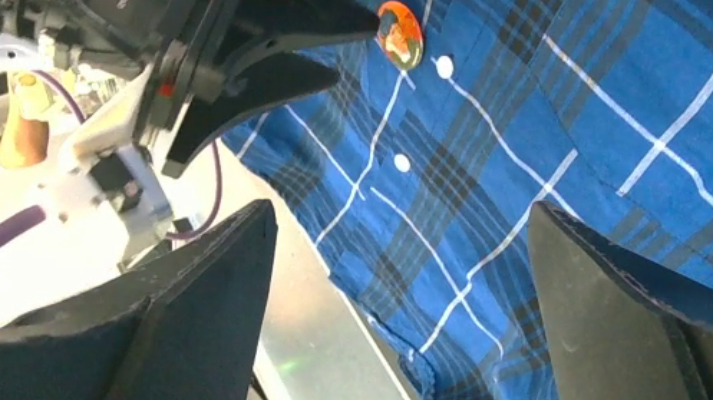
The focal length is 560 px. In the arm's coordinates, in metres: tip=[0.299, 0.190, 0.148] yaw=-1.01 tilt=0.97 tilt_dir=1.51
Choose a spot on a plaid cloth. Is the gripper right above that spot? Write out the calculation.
Plaid cloth: at (654, 52)
Going straight down, the gripper lands at: (653, 105)
Gap right in the image ≈ -0.003 m
Gap up in the image ≈ 0.022 m
Image right, in the arm's axes = (cos(yaw), sin(yaw)) = (cos(-1.01), sin(-1.01)) = (0.532, -0.847)
Image up, in the arm's axes = (-sin(yaw), cos(yaw)) = (0.847, 0.532)
Move = gap right × image right + gap up × image up = -0.003 × (0.532, -0.847) + 0.022 × (0.847, 0.532) = (0.017, 0.014) m
Target = tip + move = (0.299, 0.190) + (0.017, 0.014) = (0.316, 0.204) m
Distance to move = √(0.017² + 0.014²) = 0.022 m
Lined up (within 0.02 m)? 0.022 ≥ 0.02, so no
